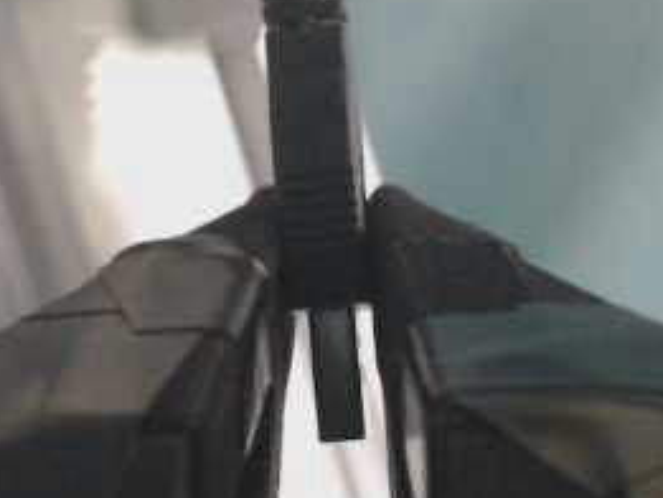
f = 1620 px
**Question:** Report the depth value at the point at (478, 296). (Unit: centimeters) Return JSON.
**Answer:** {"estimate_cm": 10.9}

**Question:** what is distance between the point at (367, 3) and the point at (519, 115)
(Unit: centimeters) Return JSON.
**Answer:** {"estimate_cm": 3.2}

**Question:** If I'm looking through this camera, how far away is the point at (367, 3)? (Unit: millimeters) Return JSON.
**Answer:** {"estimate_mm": 230}

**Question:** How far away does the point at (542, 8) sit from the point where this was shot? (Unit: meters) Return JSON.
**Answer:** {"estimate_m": 0.251}

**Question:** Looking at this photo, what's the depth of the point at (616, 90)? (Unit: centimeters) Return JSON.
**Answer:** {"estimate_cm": 25.8}

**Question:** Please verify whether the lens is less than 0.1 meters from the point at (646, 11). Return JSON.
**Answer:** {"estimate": false}

